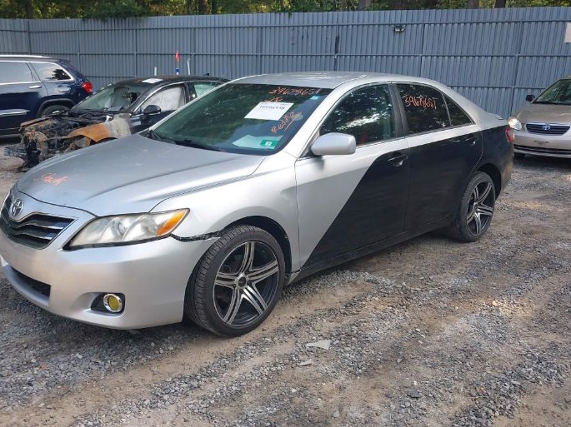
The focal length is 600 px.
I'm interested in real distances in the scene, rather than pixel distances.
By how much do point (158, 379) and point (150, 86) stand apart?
6.37 m

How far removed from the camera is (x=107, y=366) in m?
3.47

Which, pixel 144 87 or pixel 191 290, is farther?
pixel 144 87

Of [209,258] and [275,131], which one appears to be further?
[275,131]

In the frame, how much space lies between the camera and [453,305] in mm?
4521

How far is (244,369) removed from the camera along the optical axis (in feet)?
11.5

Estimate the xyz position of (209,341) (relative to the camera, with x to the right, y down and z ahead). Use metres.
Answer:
(-0.49, 0.82, 3.82)

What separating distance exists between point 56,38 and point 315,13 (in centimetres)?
873

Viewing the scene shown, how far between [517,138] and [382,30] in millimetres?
5125

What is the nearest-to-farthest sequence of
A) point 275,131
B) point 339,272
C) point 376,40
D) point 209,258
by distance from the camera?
point 209,258
point 275,131
point 339,272
point 376,40

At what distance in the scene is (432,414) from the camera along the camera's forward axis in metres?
3.13

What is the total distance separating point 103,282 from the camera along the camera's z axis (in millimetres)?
3307

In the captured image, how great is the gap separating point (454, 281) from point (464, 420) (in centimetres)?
203

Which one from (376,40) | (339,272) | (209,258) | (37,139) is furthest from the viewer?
(376,40)

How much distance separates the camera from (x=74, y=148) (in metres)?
8.14

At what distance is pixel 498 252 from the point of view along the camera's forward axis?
577 cm

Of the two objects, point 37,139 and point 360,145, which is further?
point 37,139

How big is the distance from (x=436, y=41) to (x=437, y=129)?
902cm

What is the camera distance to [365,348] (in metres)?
3.81

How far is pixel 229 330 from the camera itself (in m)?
3.77

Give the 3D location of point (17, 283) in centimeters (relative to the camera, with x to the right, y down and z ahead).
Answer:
(-170, 45, 377)

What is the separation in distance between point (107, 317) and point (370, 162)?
2243 mm

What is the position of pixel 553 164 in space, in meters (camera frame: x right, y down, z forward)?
(4.72, -0.86, 10.76)
